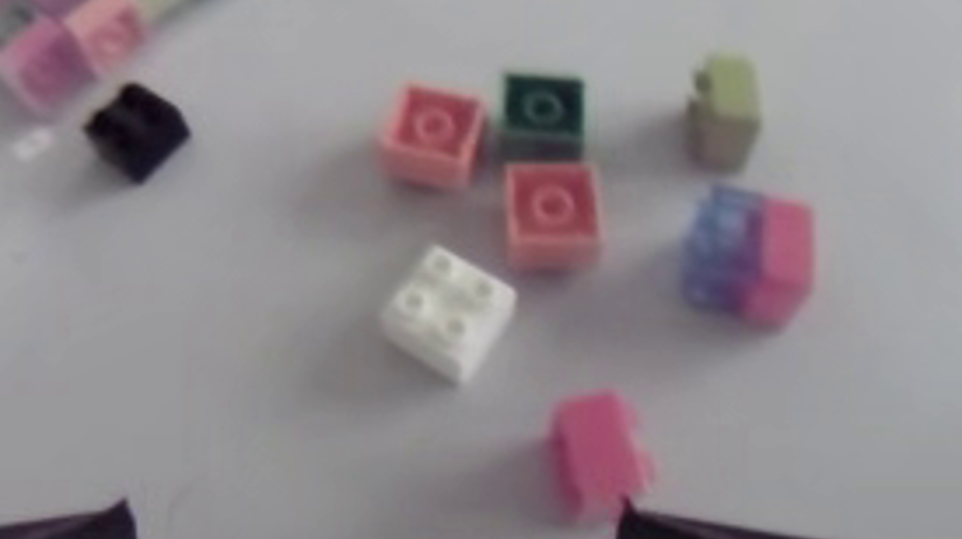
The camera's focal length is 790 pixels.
[request] If a spotlight sweeping sideways lit the red brick at (x=599, y=446) first and then the white brick at (x=449, y=306), which way was it moving, left or right?
[reply] left
[request] Nudge the white brick at (x=449, y=306) a little leftward in the picture: are the red brick at (x=599, y=446) and the white brick at (x=449, y=306) then closer together or further apart?
[reply] further apart
